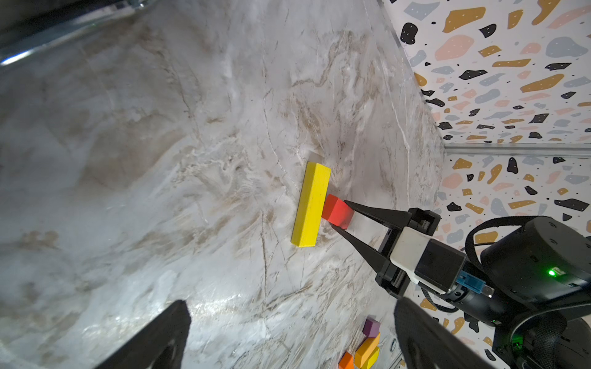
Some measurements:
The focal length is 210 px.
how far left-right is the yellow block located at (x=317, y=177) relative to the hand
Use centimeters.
right 2.9

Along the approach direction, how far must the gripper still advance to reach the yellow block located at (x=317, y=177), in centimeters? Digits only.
15.0

